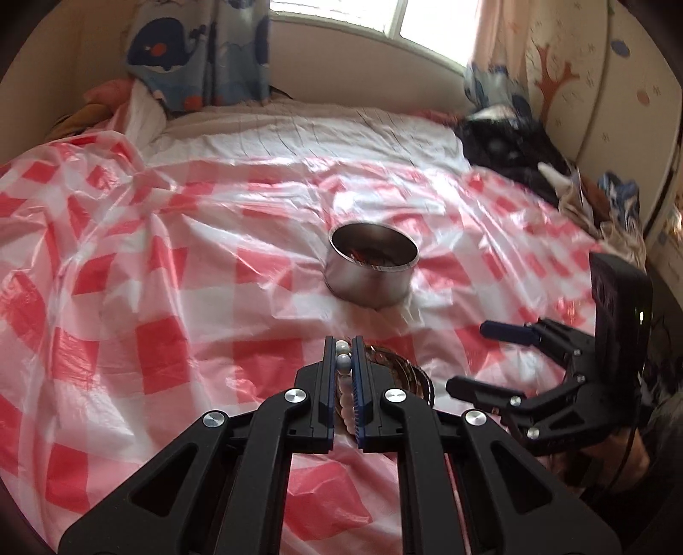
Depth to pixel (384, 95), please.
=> About 1007 mm.
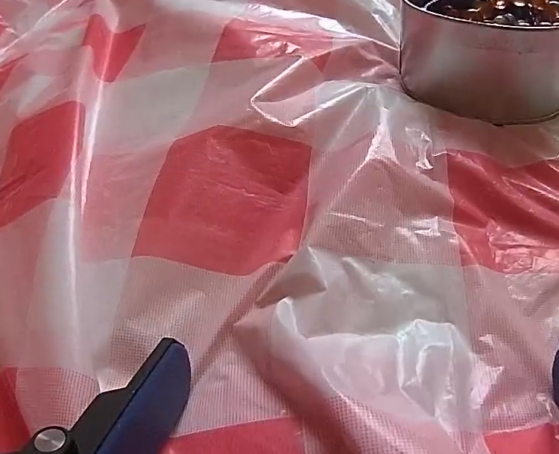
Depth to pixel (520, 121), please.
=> About 185 mm.
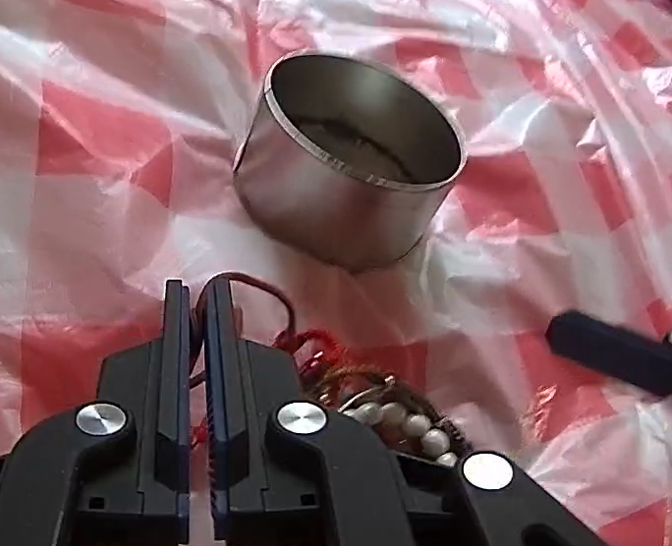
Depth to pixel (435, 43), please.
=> About 399 mm.
